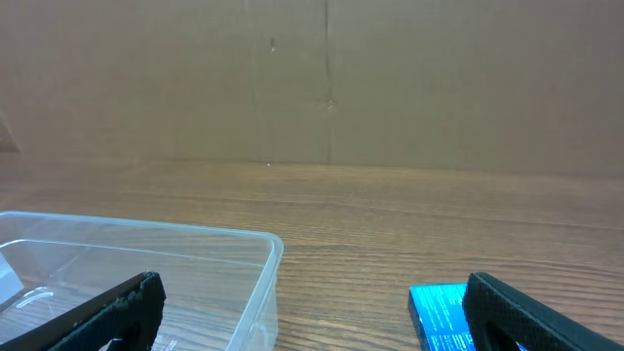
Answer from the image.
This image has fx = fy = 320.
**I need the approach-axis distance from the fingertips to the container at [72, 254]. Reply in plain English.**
The forward offset of the container at [72, 254] from the gripper's fingertips along the approach axis is 0.190 metres.

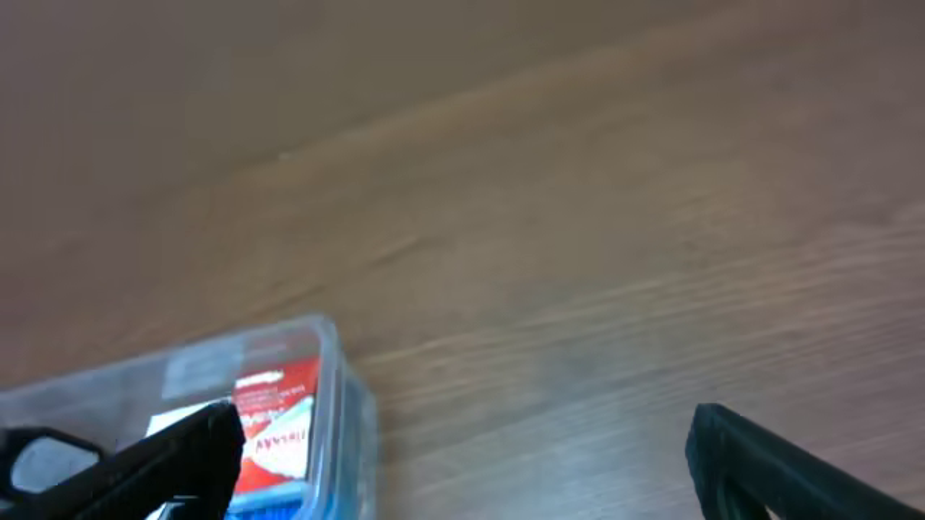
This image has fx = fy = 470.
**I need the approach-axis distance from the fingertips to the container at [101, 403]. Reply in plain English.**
The forward offset of the container at [101, 403] from the gripper's fingertips along the approach axis is 0.212 metres.

